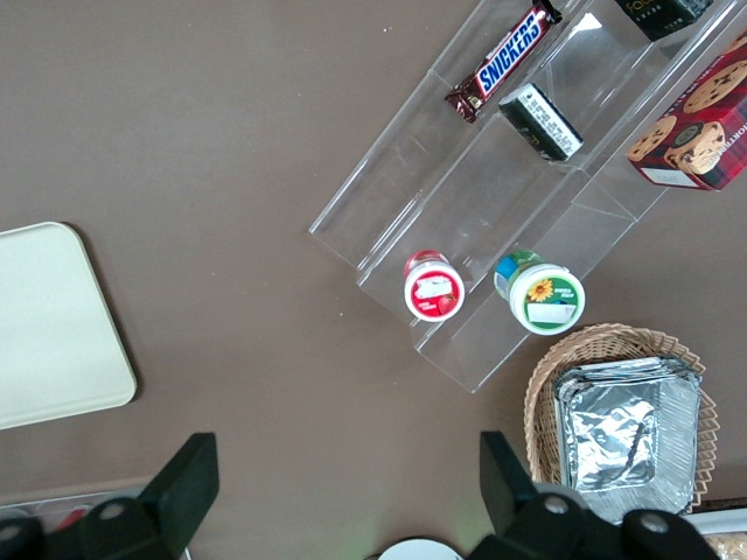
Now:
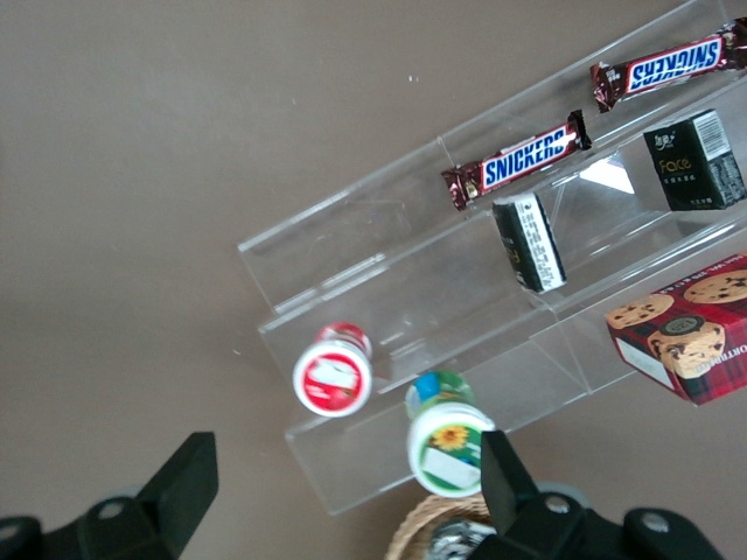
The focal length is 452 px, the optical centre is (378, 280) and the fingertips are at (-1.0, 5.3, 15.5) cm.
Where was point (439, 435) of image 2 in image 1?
[531, 292]
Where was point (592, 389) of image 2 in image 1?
[637, 217]
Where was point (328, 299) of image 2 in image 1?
[398, 239]
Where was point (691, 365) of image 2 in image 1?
[704, 162]
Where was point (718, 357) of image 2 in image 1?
[723, 146]
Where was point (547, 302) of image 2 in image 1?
[575, 165]
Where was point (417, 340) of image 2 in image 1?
[480, 242]
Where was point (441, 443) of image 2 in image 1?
[536, 297]
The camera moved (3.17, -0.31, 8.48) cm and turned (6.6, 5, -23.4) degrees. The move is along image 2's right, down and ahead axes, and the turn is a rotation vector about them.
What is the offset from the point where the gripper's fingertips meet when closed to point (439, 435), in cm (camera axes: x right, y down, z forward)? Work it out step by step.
Match in image 1: (531, 292)
Lens distortion: small
Without the rotation = (531, 292) rotated by (-6.6, -5, 23.4) degrees = (464, 394)
Disparity in y = 394 - 435 = -41 px
Pixels from centre = 394 - 280 = 114 px
Depth = (focal length * move down - pixels from centre * move ahead) / disparity = (452 * (-0.31) - 114 * 8.48) / (-41) = (-140.12 - 966.72) / (-41) = -1106.84 / (-41) = 27.0 cm
Right of the camera = (x - centre x) * depth / focal length = (439 - 378) * 27.0 / 452 = 3.6 cm
Down from the camera = (y - centre y) * depth / focal length = (435 - 280) * 27.0 / 452 = 9.3 cm
From the fingertips = (right, down, depth) - fingertips = (3.6, 9.3, 27.0) - (-1.0, 5.3, 15.5) = (4.6, 4.0, 11.5) cm
Between the fingers? no
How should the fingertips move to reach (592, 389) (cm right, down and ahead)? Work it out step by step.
Match in image 1: (637, 217)
Lens distortion: small
Without the rotation = (637, 217) rotated by (-6.6, -5, 23.4) degrees = (582, 365)
Disparity in y = 365 - 389 = -24 px
Pixels from centre = 365 - 280 = 85 px
Depth = (focal length * move down - pixels from centre * move ahead) / disparity = (452 * (-0.31) - 85 * 8.48) / (-24) = (-140.12 - 720.8) / (-24) = -860.92 / (-24) = 35.9 cm
Right of the camera = (x - centre x) * depth / focal length = (592 - 378) * 35.9 / 452 = 17.0 cm
Down from the camera = (y - centre y) * depth / focal length = (389 - 280) * 35.9 / 452 = 8.7 cm
From the fingertips = (right, down, depth) - fingertips = (17.0, 8.7, 35.9) - (-1.0, 5.3, 15.5) = (18.0, 3.4, 20.4) cm
Between the fingers? no
